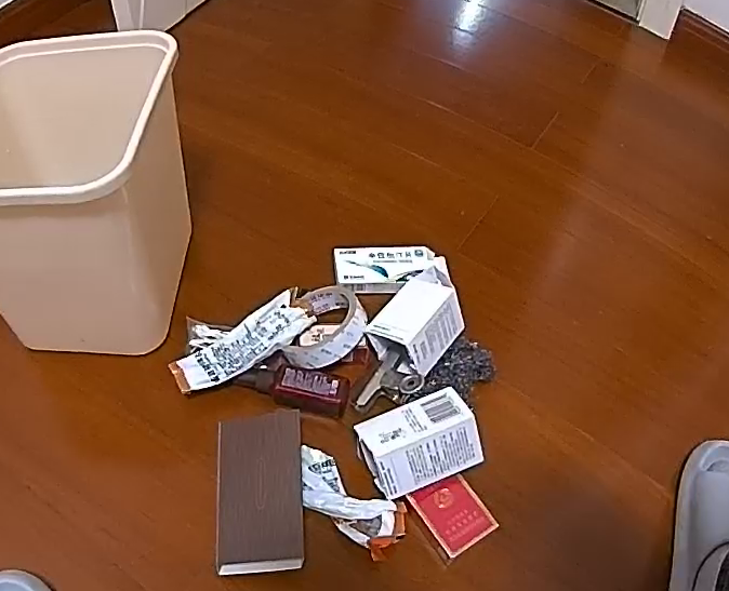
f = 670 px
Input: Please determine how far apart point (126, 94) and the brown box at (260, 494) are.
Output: 419 millimeters.
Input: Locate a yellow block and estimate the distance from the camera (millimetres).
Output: This photo doesn't show any yellow block.
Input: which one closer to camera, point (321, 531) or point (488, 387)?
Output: Point (321, 531).
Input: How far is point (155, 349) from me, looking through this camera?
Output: 670 millimeters.
